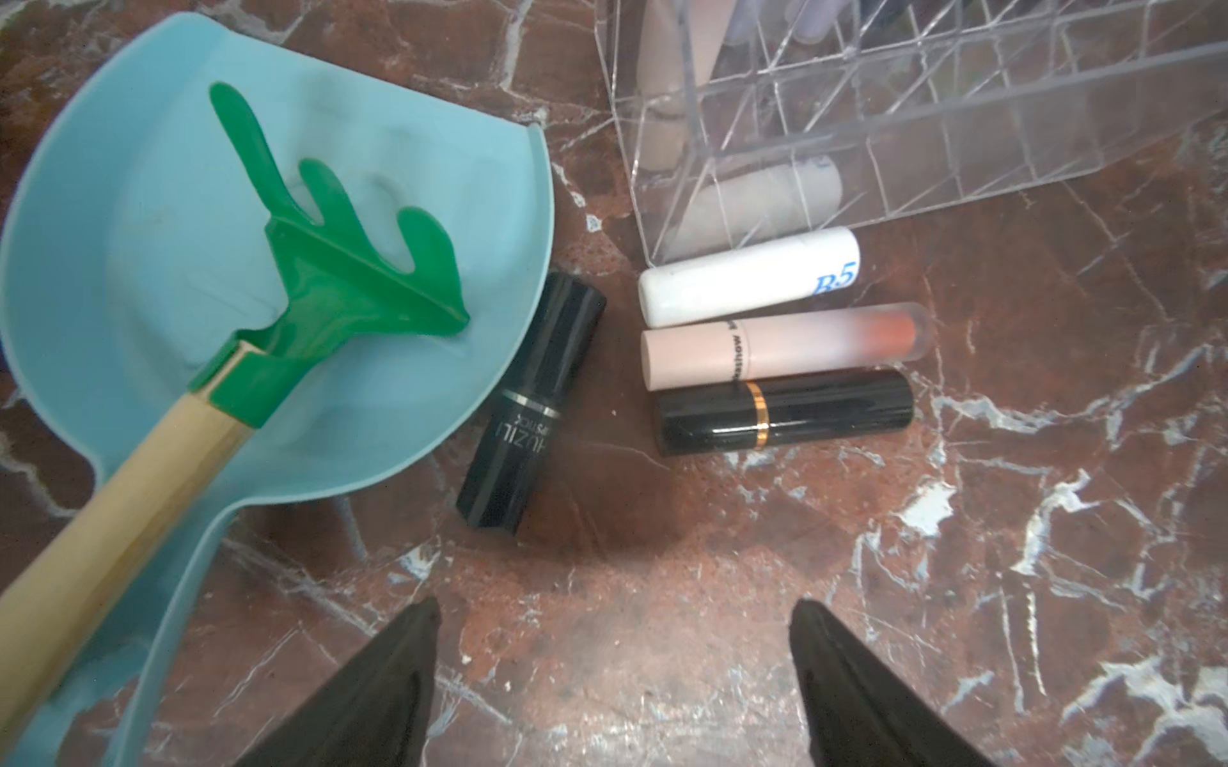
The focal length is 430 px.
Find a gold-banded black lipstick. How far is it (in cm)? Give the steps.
Position in the image: (783, 412)
Opposite edges: (656, 424), (913, 397)
Apparent span = √((913 - 656)² + (424 - 397)²) = 258 px
Real span ≈ 8.1 cm
Distance = focal length × real span / apparent span = 430 × 8.1 / 258 = 13.5 cm
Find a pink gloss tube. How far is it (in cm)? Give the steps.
Position in the image: (783, 351)
Opposite edges: (784, 314), (790, 375)
Apparent span = √((790 - 784)² + (375 - 314)²) = 61 px
Real span ≈ 1.8 cm
Distance = focal length × real span / apparent span = 430 × 1.8 / 61 = 12.7 cm
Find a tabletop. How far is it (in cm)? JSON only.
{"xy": [996, 532], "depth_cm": 15.0}
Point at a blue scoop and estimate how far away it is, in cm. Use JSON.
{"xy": [166, 199], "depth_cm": 14.1}
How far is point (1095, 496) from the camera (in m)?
0.153
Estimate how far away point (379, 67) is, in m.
0.151
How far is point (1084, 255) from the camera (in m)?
0.160
